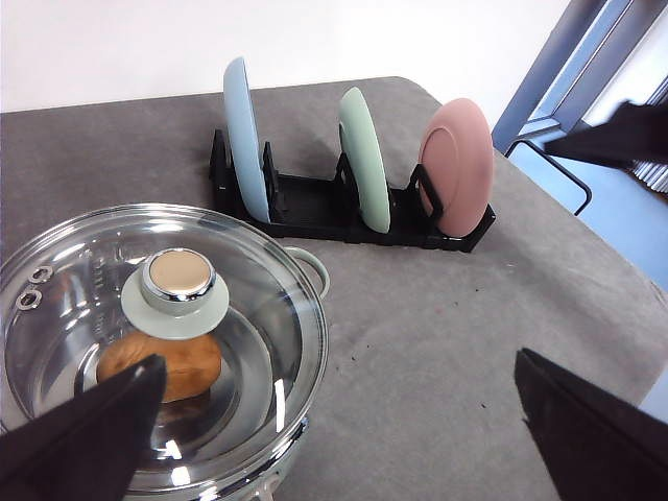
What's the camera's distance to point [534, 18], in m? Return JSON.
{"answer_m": 1.393}

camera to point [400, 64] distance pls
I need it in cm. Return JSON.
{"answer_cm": 114.7}

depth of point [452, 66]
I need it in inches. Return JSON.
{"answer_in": 51.0}

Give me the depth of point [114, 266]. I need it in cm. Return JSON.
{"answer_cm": 40.7}

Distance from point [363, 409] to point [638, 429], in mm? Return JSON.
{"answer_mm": 448}

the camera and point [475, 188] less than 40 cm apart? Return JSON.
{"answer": false}

